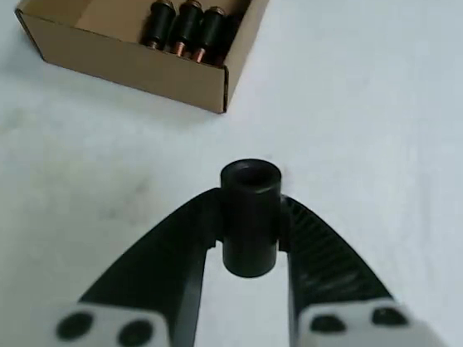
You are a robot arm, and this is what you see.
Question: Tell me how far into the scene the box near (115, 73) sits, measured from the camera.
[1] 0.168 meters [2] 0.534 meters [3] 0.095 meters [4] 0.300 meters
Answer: [4]

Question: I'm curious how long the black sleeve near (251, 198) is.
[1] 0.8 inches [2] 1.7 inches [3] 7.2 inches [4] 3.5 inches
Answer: [2]

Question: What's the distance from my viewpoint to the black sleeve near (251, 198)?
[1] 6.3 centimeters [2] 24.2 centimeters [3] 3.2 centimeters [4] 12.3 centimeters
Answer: [4]

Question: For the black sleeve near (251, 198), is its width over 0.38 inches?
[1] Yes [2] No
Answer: [1]

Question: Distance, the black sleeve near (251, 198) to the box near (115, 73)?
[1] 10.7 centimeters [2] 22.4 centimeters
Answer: [2]

